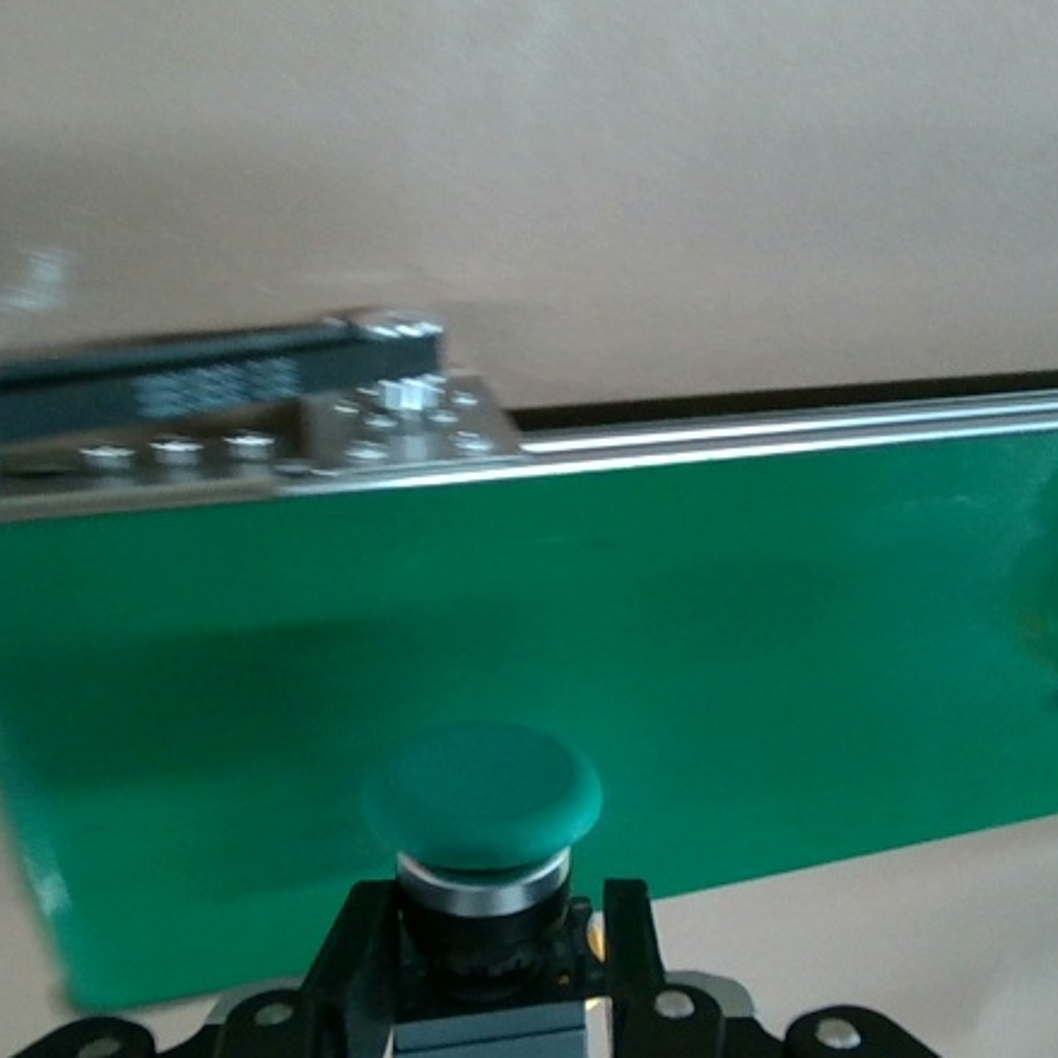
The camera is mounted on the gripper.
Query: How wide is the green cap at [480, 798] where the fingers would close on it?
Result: About 37 mm.
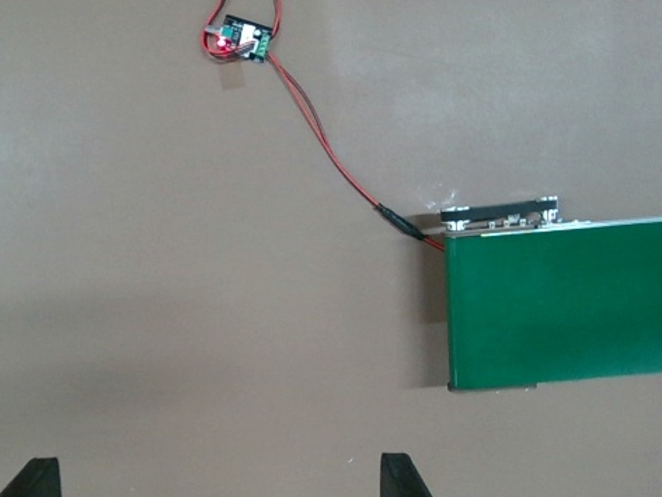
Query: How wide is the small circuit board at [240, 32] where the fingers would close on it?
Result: About 35 mm.
